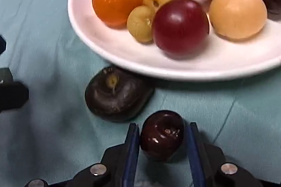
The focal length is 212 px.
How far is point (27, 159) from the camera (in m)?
0.14
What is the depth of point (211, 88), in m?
0.14
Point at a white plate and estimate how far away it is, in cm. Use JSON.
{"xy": [276, 44], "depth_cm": 14.3}
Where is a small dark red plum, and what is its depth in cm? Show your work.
Location: (162, 134)
Endpoints: (160, 161), (164, 110)
Size in the image = √((164 - 160)² + (161 - 110)²) = 51 px
True size ≈ 3.0 cm
Depth = focal length × true size / size in the image = 212 × 3.0 / 51 = 12.5 cm
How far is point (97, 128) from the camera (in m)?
0.15
